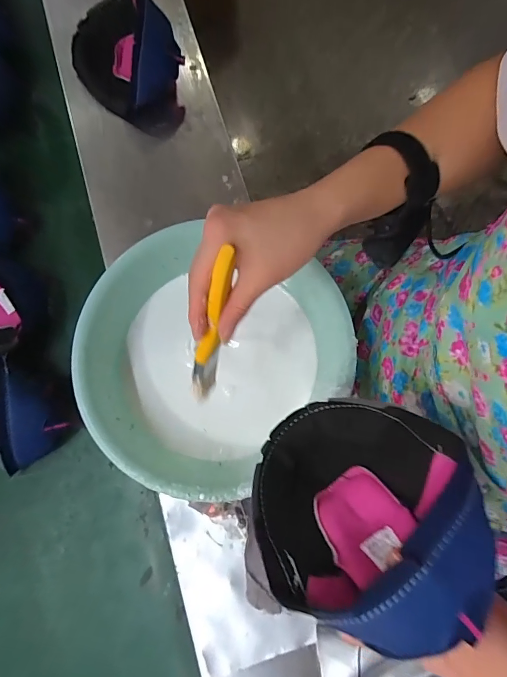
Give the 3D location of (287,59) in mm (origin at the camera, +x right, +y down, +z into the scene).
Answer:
(120, -971, 1300)

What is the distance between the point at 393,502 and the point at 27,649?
537mm

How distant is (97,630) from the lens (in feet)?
1.658

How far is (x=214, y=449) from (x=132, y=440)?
0.099 m

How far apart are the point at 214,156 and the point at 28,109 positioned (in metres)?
0.322

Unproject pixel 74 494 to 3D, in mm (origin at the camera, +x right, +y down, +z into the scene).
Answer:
(-249, 216, 536)

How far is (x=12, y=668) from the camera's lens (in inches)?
19.77

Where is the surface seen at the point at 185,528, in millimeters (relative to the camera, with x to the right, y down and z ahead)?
(-88, 246, 498)

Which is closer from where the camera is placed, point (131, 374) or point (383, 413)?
point (383, 413)

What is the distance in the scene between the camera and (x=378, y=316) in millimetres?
464

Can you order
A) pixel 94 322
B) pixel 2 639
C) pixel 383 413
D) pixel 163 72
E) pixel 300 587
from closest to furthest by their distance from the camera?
pixel 300 587 → pixel 383 413 → pixel 94 322 → pixel 2 639 → pixel 163 72

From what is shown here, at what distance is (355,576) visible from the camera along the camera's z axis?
0.263 metres

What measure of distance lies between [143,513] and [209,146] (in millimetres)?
556

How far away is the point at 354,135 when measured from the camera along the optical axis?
4.803 ft

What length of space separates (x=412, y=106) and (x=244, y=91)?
645mm

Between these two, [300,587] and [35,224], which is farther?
[35,224]

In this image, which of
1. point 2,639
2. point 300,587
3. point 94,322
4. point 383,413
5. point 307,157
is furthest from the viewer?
point 307,157

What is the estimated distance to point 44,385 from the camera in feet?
1.715

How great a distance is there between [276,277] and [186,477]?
0.252 metres

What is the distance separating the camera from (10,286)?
50.4 cm

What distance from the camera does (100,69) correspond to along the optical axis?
616mm

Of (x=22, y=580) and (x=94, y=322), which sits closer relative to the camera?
(x=94, y=322)

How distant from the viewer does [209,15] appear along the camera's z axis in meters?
1.218
